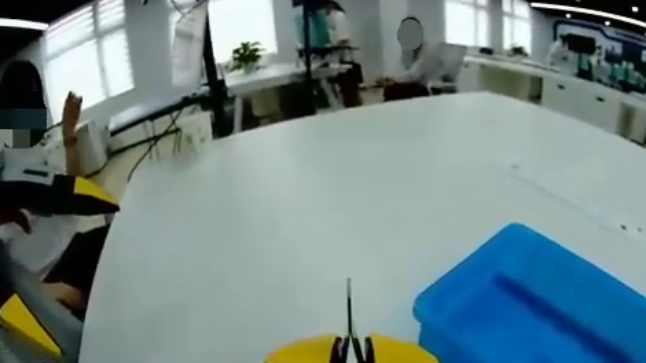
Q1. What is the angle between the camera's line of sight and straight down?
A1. approximately 63°

